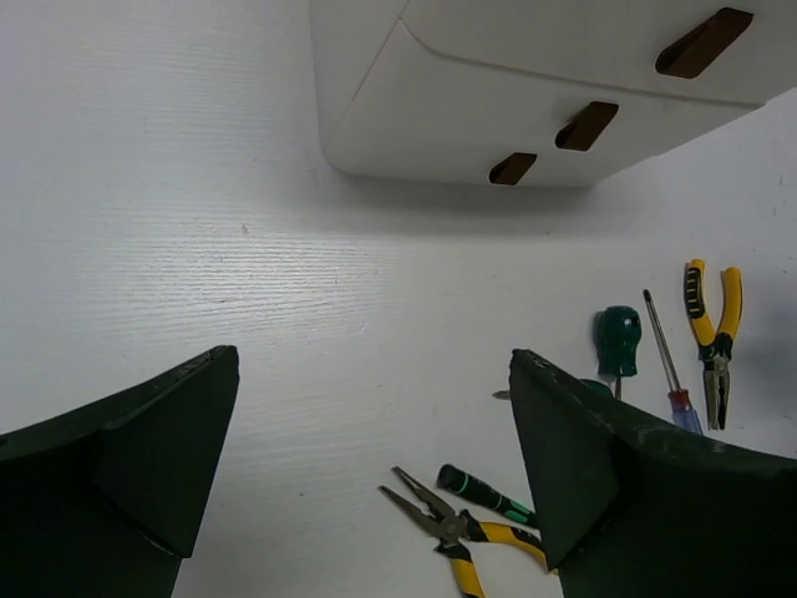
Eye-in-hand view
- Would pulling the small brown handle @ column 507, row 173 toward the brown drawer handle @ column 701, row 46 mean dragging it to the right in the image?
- Yes.
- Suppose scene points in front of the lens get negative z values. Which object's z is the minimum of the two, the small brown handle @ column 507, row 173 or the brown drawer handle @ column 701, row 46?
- The small brown handle.
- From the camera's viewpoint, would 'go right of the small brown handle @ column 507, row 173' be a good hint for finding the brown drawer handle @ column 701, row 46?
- Yes.
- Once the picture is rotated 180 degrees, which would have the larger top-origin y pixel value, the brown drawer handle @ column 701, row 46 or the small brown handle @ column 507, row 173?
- The brown drawer handle.
